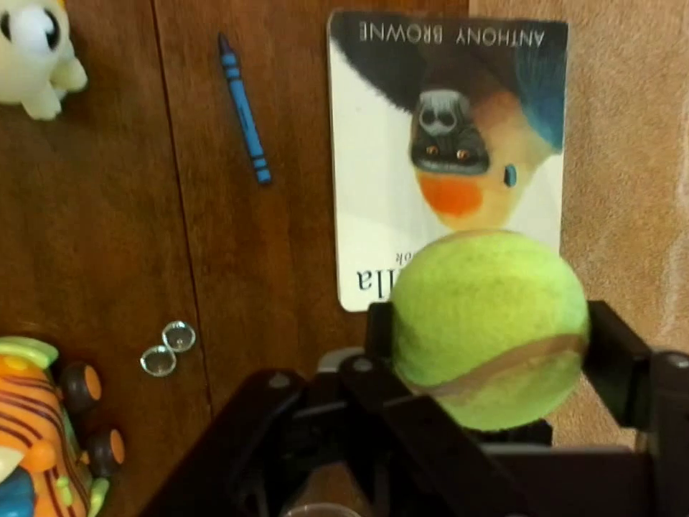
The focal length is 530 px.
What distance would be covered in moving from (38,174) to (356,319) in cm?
20.3

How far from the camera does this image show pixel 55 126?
0.303 meters

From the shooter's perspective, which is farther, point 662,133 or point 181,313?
point 662,133

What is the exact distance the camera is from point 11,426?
268 mm

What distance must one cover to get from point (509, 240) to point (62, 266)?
26.7 cm

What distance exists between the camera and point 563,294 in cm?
13.8

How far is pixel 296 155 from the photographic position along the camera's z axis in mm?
333

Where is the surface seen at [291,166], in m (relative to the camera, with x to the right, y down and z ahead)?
(-0.032, -0.057, 0.334)

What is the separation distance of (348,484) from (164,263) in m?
0.202

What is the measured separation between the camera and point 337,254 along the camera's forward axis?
0.340 meters

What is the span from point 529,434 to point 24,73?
0.323 metres

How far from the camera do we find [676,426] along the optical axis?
0.088 m

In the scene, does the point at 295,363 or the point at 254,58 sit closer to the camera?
the point at 254,58

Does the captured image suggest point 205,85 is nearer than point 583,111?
Yes

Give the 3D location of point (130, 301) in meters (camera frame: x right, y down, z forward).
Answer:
(-0.126, 0.026, 0.328)

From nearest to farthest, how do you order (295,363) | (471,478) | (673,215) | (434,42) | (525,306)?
(471,478), (525,306), (434,42), (295,363), (673,215)

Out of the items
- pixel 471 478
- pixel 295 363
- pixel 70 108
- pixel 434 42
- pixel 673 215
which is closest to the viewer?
pixel 471 478

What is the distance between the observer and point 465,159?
0.341m

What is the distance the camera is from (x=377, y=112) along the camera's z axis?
327mm

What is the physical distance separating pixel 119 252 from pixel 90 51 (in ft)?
0.363

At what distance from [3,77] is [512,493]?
244 mm

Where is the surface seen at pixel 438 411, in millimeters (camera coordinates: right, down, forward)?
(18, 29, 97)

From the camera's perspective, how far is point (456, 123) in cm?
33.5
